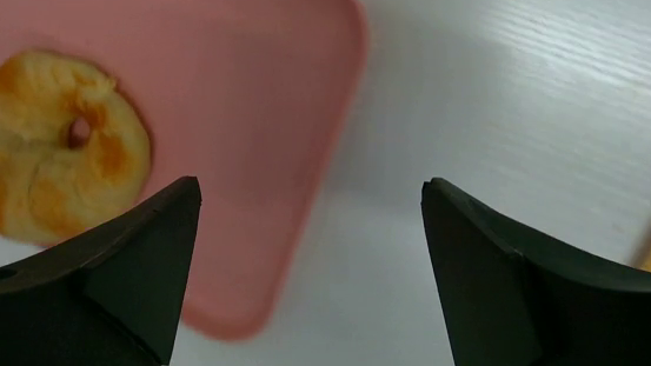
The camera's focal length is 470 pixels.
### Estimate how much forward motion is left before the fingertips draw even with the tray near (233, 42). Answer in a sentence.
Looking down the gripper's axis, the fingertips are behind the tray near (233, 42) by 0.114m.

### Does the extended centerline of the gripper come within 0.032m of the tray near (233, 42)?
No.

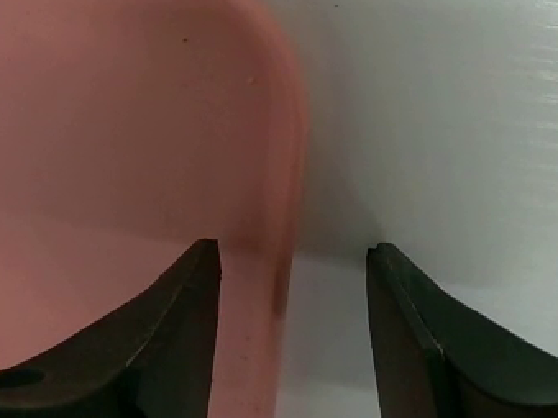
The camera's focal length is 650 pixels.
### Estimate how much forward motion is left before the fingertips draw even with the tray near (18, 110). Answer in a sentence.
Looking down the gripper's axis, the fingertips are behind the tray near (18, 110) by 0.031m.

